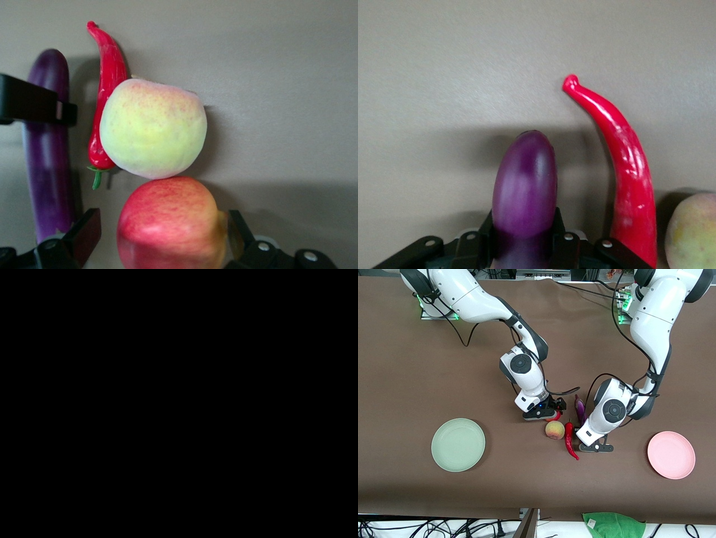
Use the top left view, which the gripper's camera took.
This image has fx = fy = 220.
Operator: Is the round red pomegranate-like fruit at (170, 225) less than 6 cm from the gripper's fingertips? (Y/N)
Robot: Y.
